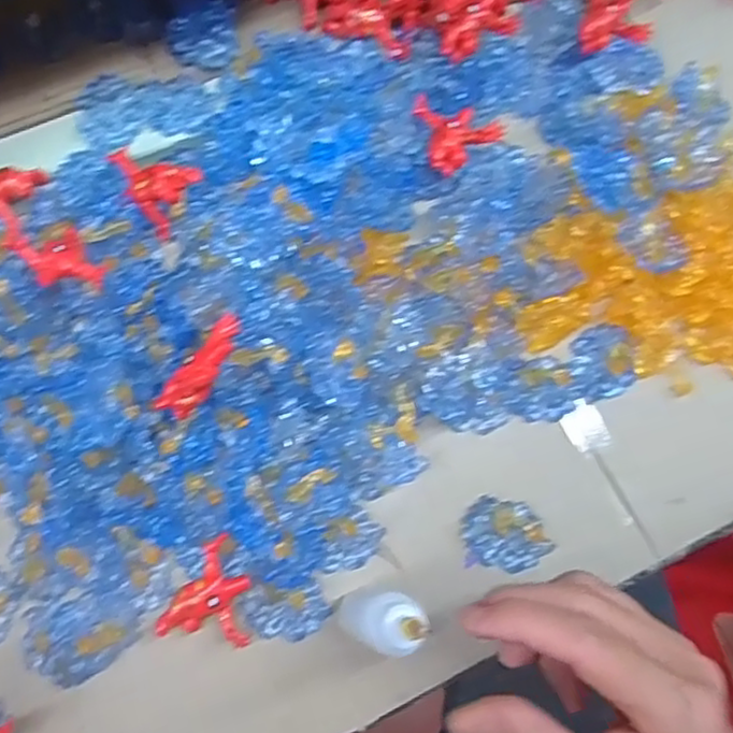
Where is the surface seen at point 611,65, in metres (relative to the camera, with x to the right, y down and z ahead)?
(0.131, -0.163, 0.405)

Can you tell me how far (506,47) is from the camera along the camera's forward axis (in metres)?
0.389

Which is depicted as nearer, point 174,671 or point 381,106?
point 174,671

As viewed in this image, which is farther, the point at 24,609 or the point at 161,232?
the point at 161,232

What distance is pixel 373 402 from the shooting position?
33.2 centimetres

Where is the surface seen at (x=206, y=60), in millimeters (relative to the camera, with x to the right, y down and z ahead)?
(-84, -159, 367)

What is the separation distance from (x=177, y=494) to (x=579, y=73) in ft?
1.022

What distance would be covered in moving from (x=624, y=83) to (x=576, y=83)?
0.081 ft

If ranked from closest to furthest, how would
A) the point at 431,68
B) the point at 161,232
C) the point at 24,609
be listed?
the point at 24,609 → the point at 161,232 → the point at 431,68

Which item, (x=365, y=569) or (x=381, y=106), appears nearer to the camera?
(x=365, y=569)

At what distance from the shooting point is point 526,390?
1.154ft

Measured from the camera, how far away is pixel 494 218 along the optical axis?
0.360 metres

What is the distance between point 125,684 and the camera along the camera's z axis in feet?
1.005

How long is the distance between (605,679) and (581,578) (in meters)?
0.043

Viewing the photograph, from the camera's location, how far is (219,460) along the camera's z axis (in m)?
0.308

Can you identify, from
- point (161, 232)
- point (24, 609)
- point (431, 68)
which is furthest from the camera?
point (431, 68)

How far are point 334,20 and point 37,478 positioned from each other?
0.911 ft

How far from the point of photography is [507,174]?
0.386 m

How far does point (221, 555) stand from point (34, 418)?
102 millimetres

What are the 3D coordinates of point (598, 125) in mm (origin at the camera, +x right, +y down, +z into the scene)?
(120, -126, 392)

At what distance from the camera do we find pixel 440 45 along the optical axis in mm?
385

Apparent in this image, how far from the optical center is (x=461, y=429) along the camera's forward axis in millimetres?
347

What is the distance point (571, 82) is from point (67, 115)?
27.1 centimetres
